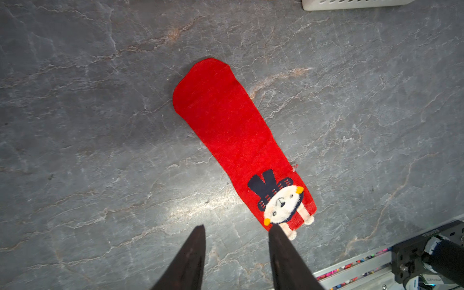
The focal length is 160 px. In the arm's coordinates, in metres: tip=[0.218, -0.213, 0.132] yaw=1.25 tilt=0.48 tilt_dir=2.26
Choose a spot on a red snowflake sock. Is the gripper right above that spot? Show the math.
Red snowflake sock: pixel (213, 104)
Where the gripper would land: (209, 179)
Offset right in the picture ~ 0.006 m
Offset up in the picture ~ 0.087 m
Picture right, in the arm's axes = (cos(yaw), sin(yaw)) = (cos(1.25), sin(1.25)) = (0.315, 0.949)
Picture up, in the arm's axes = (-sin(yaw), cos(yaw)) = (-0.949, 0.315)
Move = offset right * picture right + offset up * picture up = 0.006 * (0.315, 0.949) + 0.087 * (-0.949, 0.315) = (-0.081, 0.033) m
Goal = tip + move = (0.218, -0.213) + (-0.081, 0.033) = (0.137, -0.180) m
Distance to move = sqrt((-0.081)**2 + 0.033**2) = 0.087 m
Lined up (within 0.02 m)? 0.087 >= 0.02, so no
